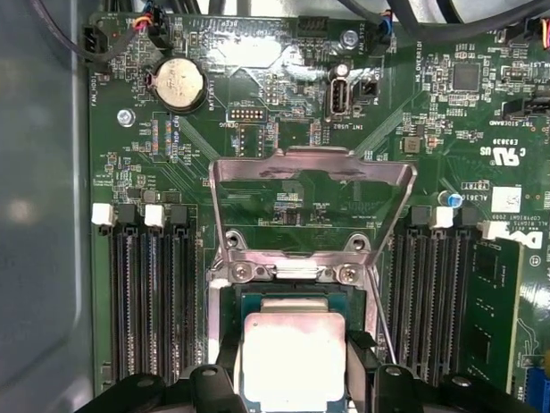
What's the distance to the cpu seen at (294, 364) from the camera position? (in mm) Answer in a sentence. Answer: The cpu seen at (294, 364) is at a depth of 147 mm.
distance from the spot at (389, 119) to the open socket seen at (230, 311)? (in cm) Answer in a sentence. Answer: From the spot at (389, 119) to the open socket seen at (230, 311) it is 11 cm.
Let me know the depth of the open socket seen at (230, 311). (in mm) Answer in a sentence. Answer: The range from the camera to the open socket seen at (230, 311) is 158 mm.
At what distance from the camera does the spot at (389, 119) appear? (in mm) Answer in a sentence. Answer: The spot at (389, 119) appears at a camera distance of 155 mm.
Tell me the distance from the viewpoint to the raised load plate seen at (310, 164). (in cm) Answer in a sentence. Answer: From the lens, the raised load plate seen at (310, 164) is about 16 cm away.
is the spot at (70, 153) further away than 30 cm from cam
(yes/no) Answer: no
